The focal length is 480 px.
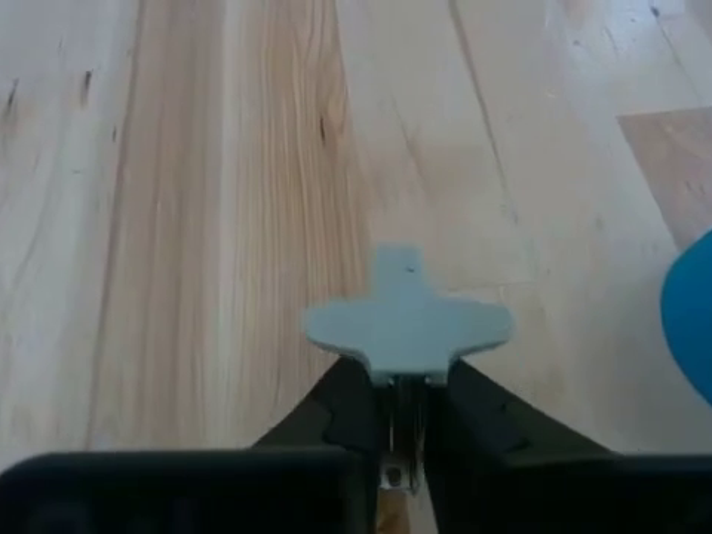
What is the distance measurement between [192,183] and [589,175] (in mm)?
125

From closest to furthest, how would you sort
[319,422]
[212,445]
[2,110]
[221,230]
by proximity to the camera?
[319,422], [212,445], [221,230], [2,110]

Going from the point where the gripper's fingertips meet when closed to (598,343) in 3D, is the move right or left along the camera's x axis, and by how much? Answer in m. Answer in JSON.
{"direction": "right", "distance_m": 0.054}

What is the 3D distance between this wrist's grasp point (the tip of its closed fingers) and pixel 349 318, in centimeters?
2.4

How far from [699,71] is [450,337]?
0.517 feet

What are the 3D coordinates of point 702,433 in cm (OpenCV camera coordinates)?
(8.4, 4.1, 11.5)

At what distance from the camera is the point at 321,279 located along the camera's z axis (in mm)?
136

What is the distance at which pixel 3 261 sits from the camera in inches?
5.56

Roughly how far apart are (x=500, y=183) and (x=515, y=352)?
5.4 centimetres

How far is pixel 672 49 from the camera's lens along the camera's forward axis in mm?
175

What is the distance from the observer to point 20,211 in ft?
0.490

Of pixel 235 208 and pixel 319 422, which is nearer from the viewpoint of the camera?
pixel 319 422

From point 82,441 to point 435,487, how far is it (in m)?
0.089

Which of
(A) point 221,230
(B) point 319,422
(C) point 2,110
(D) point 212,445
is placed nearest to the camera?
(B) point 319,422

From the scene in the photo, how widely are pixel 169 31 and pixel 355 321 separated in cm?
15.7

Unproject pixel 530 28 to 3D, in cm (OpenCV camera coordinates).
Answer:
(6.6, -9.0, 18.2)

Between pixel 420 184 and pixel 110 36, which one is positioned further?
pixel 110 36

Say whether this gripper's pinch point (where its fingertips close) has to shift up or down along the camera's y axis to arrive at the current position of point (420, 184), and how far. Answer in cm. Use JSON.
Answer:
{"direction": "up", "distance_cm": 4.6}

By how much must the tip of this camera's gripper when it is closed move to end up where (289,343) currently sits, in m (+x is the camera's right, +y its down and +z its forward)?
(-0.028, 0.000, 0.019)

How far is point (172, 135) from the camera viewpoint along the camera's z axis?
162mm

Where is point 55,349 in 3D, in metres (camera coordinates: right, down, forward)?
(-0.081, 0.022, 0.129)

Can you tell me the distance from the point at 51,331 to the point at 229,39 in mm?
122

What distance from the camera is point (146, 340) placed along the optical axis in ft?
0.424

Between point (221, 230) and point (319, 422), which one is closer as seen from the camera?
point (319, 422)

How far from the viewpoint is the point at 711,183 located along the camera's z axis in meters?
0.148

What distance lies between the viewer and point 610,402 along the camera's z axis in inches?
4.70

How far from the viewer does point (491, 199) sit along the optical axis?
0.147 m
